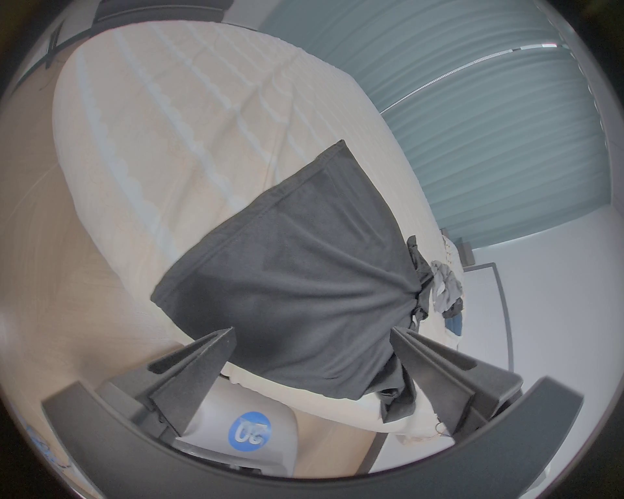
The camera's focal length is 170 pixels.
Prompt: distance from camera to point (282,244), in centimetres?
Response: 17.1

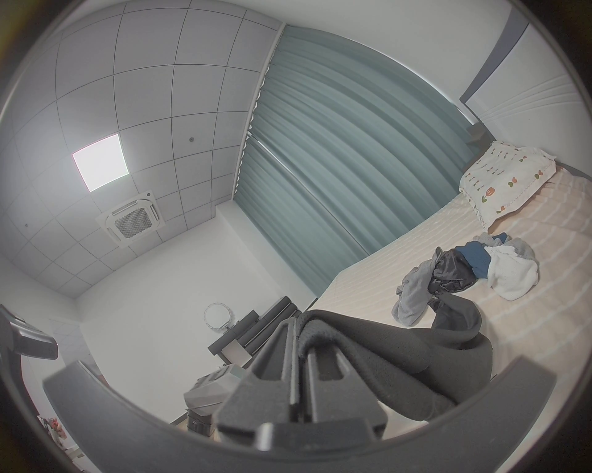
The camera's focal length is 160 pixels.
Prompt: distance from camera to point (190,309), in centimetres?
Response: 243.6

